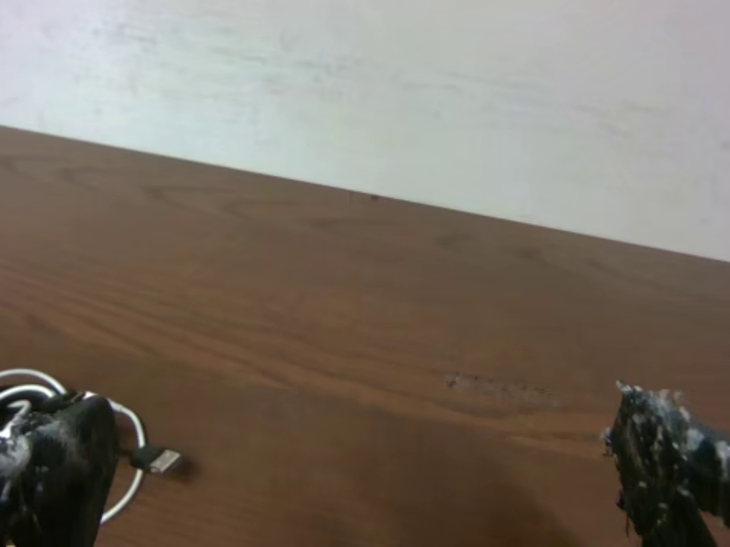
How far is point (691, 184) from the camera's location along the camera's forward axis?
54.1 cm

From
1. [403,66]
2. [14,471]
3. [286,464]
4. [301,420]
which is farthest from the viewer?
[403,66]

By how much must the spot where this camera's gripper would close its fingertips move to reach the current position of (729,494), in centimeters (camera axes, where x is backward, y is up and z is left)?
(2.8, 0.5, -5.1)

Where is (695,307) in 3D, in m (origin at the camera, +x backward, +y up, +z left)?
(-0.480, -0.033, -0.319)

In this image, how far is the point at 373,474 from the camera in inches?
11.04

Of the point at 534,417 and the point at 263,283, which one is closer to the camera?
the point at 534,417

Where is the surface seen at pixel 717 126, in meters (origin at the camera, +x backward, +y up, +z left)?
(-0.511, 0.151, -0.362)

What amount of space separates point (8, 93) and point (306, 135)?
0.408m

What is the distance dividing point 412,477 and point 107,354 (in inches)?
8.57

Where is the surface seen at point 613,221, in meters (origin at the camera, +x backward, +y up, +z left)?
(-0.575, 0.061, -0.288)

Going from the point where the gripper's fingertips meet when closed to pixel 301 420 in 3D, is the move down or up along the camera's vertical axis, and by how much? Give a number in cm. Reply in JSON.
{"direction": "down", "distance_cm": 5.7}

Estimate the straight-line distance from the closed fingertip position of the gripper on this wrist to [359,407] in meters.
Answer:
0.232

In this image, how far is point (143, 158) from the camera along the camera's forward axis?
62.4 centimetres

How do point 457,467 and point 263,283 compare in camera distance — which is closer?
point 457,467

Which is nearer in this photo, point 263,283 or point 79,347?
point 79,347

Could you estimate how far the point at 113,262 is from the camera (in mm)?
424

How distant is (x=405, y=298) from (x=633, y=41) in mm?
345

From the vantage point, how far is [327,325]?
15.26 inches

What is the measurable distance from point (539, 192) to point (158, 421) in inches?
18.37

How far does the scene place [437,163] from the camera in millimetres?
578

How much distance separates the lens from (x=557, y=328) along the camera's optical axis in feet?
1.385

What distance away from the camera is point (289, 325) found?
0.382 metres

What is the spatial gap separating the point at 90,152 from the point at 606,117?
0.611 metres

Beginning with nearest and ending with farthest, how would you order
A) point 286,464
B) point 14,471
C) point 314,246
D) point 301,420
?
1. point 14,471
2. point 286,464
3. point 301,420
4. point 314,246

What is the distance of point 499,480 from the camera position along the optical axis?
28.7 cm

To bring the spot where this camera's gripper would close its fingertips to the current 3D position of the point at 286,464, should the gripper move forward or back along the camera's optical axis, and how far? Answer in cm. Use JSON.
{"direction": "forward", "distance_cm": 18.4}

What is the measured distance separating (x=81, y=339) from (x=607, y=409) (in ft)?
1.222
